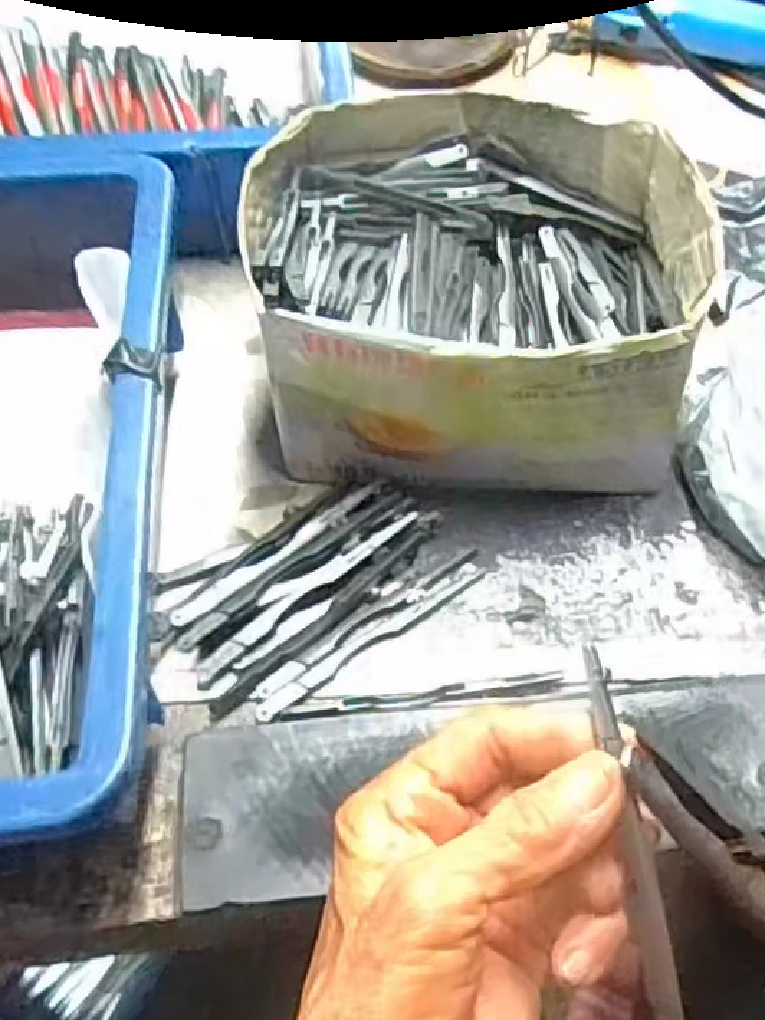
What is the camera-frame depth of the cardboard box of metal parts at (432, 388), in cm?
40.7
